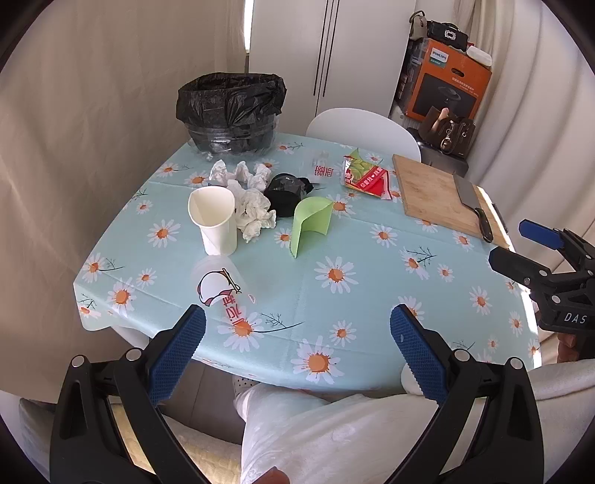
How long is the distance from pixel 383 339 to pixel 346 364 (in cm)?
6.5

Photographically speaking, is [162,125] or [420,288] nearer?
[420,288]

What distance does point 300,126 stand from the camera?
4.925 ft

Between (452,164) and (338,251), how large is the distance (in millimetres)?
1088

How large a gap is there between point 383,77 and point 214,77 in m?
1.180

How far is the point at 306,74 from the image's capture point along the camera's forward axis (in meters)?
1.196

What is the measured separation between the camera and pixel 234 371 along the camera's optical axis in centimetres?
26.7

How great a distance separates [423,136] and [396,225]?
92.8 cm

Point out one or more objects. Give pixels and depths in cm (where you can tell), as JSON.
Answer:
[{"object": "paper cup", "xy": [215, 220]}, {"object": "bin", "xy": [232, 111], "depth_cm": 36.9}, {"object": "cutting board", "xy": [431, 194], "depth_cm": 48.5}]

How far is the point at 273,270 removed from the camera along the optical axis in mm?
336

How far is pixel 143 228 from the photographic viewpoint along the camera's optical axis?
14.06 inches

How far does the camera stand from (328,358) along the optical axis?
0.856 feet

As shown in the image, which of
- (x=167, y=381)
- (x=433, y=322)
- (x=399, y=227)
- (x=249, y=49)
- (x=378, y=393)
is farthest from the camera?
(x=249, y=49)

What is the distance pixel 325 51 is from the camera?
3.451 feet

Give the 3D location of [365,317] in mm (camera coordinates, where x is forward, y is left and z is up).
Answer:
(300, -96, -105)

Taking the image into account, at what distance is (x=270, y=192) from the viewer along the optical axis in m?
0.374

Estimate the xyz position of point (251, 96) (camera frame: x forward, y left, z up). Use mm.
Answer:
(359, 85, 270)

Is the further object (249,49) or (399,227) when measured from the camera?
(249,49)
